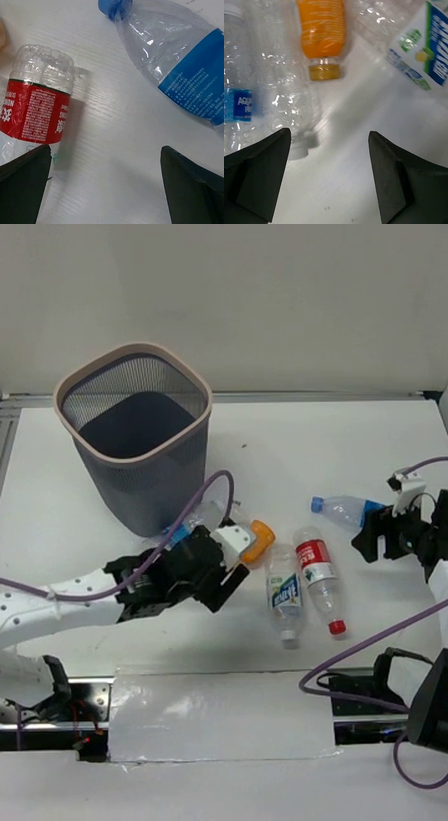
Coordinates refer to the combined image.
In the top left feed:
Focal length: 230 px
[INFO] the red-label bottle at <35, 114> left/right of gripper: left
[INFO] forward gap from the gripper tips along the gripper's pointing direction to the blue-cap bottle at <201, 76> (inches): 2.9
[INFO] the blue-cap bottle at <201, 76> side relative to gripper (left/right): right
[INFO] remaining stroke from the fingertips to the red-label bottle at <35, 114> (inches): 2.2
